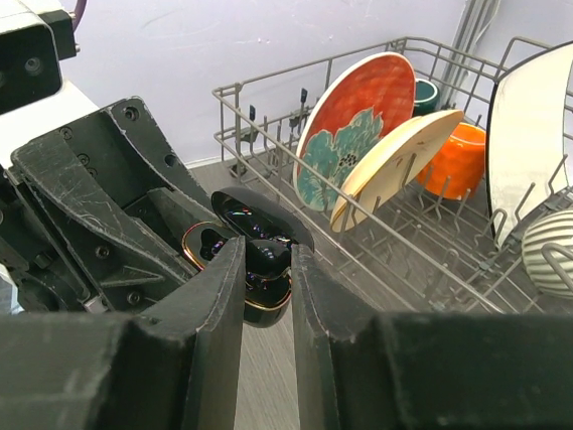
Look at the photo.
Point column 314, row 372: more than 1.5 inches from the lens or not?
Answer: Yes
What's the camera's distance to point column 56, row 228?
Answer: 7.3 inches
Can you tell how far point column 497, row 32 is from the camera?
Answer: 29.4 inches
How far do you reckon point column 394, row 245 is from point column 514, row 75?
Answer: 9.9 inches
